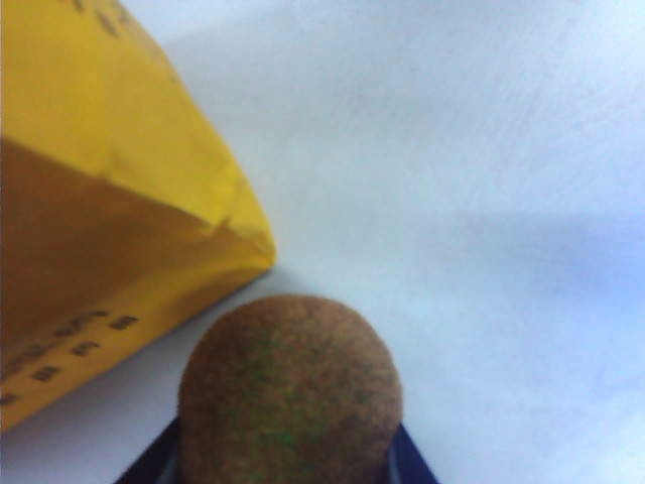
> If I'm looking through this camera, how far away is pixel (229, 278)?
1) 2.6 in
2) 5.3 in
2
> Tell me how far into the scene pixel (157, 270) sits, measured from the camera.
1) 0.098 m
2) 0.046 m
1
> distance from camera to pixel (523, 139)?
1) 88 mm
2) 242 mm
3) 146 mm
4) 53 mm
3
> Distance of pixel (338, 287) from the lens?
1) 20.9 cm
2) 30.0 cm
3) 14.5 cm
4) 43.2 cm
3
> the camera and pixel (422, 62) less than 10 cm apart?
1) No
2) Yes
1
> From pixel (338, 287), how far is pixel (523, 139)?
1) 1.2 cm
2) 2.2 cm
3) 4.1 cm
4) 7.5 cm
4
